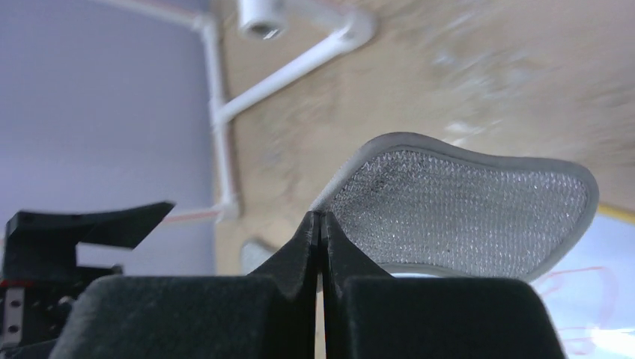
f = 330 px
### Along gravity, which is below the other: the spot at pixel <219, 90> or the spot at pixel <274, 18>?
spot at pixel <219, 90>

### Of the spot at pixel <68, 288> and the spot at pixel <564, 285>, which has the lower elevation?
spot at pixel <564, 285>

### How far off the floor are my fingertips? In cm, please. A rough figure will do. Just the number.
22

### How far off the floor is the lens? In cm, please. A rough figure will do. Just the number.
31

